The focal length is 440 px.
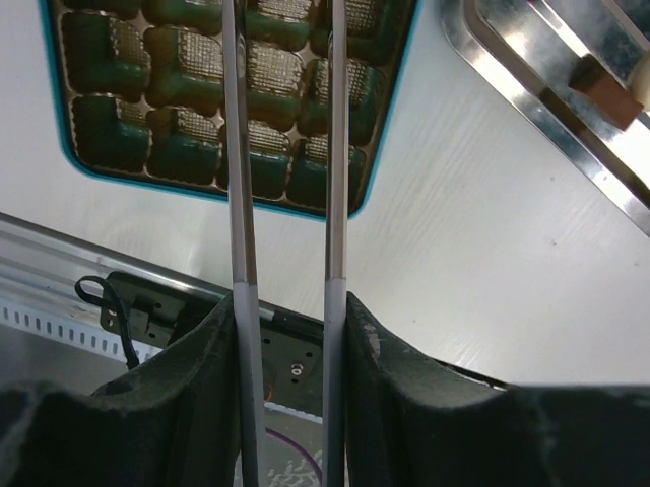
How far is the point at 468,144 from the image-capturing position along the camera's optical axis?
0.961ft

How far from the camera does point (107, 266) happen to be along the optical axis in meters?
0.365

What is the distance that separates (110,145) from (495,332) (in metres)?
0.330

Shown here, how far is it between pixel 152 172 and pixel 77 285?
16.4 cm

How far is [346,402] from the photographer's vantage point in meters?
0.119

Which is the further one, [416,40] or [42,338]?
[42,338]

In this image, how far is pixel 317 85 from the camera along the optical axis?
0.772 feet

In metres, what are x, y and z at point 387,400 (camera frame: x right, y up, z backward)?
(0.010, -0.025, -0.071)

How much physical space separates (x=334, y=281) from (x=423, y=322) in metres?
0.280

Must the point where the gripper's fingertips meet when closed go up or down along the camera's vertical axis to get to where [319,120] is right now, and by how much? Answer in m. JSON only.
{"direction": "up", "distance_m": 0.088}

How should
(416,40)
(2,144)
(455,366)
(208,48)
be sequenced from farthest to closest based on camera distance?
1. (455,366)
2. (2,144)
3. (416,40)
4. (208,48)

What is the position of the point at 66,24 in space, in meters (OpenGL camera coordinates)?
(-0.134, 0.114, -0.218)

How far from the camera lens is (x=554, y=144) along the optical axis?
0.282 m

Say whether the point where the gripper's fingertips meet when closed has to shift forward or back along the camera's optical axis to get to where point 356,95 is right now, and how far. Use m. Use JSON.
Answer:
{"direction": "forward", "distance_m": 0.095}

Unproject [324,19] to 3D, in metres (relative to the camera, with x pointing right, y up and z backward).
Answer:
(-0.001, 0.110, -0.216)

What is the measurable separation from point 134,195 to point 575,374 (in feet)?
1.337

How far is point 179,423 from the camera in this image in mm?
62

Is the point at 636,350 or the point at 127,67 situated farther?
the point at 636,350

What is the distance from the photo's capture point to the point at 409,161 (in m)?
0.302

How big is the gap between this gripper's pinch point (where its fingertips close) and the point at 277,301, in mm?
233

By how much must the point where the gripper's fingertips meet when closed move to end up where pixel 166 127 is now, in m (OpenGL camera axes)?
(-0.083, 0.088, -0.106)

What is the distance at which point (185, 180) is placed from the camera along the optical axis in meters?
0.262

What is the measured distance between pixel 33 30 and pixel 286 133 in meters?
0.181

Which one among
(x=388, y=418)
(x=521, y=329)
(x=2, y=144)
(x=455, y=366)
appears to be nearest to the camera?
(x=388, y=418)

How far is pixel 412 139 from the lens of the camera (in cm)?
29.3

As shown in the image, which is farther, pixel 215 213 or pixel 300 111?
pixel 215 213

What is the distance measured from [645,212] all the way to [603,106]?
0.300ft
